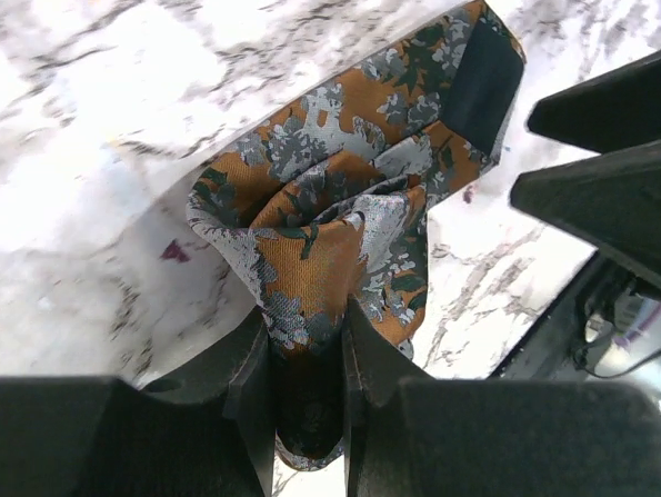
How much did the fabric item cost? I can't tell the fabric item's price from the photo.
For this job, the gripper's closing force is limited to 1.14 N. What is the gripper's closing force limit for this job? The closing force limit is 1.14 N.
Which one is more distant from the lens: the spot at pixel (560, 0) or the spot at pixel (49, 32)? the spot at pixel (560, 0)
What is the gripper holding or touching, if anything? The gripper is pinching a piece of folded fabric between its dark jaws.
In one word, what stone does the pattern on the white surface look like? Marble
From the camera's point of view, which is nearer: the spot at pixel (110, 76) or the spot at pixel (583, 52)? the spot at pixel (110, 76)
Does the marble table at (72, 142) lie farther from the camera than the spot at pixel (363, 136)? no
